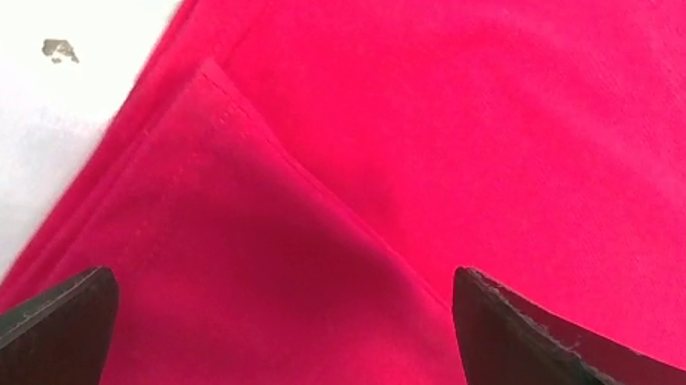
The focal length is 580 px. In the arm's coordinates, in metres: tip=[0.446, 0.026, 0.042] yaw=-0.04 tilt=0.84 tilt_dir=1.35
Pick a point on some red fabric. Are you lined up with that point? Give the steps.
Red fabric: at (480, 45)
Spot straight below the gripper: (267, 264)
Offset right in the image ≈ 0.069 m
Offset up in the image ≈ 0.070 m
Image right, in the arm's axes = (cos(yaw), sin(yaw)) = (cos(-0.04), sin(-0.04)) = (0.999, -0.040)
Image up, in the arm's axes = (-sin(yaw), cos(yaw)) = (0.040, 0.999)
Move = offset right × image right + offset up × image up = 0.069 × (0.999, -0.040) + 0.070 × (0.040, 0.999) = (0.072, 0.067) m
New position = tip + move = (0.446, 0.026) + (0.072, 0.067) = (0.518, 0.093) m
Distance to move = √(0.072² + 0.067²) = 0.098 m
Lined up (within 0.02 m)? 0.098 ≥ 0.02, so no
